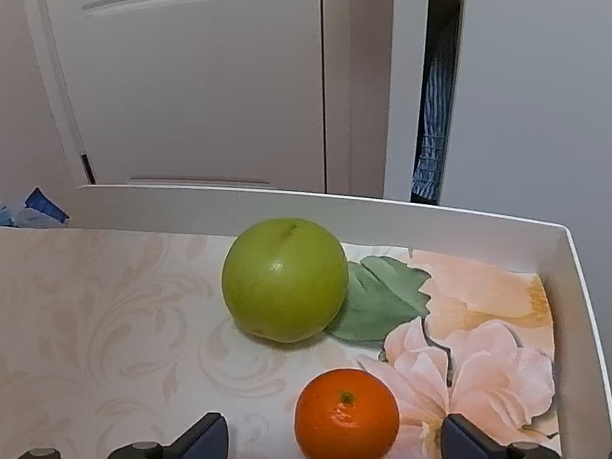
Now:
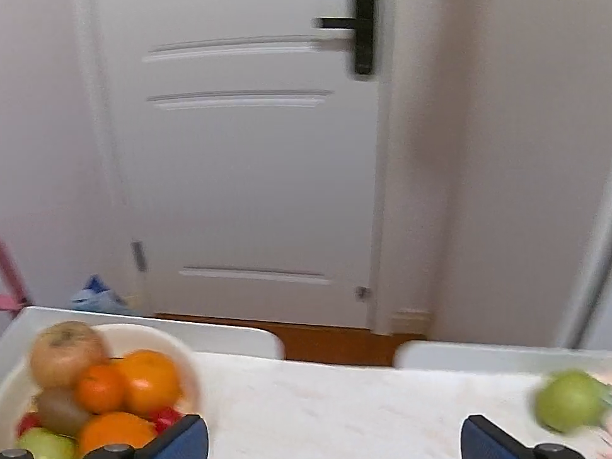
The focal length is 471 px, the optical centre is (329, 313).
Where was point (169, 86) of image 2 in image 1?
out of view
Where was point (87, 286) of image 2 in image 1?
[29, 200]
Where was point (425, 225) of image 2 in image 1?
[378, 125]
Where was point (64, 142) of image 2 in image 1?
[2, 57]
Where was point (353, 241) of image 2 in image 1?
[299, 144]
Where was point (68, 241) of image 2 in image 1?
[6, 154]
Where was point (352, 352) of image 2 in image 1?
hidden
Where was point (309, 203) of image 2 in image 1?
[249, 102]
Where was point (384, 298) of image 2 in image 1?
hidden
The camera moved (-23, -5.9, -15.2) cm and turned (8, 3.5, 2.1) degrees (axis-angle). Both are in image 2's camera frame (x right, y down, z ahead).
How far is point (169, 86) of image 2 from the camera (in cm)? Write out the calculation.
Match in image 1: out of view, so can't triangulate
Estimated depth ≈ 108.4 cm
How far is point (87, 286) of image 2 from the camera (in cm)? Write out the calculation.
Match in image 1: (29, 200)
Lens distortion: too large to triangulate
Estimated depth ≈ 126.3 cm
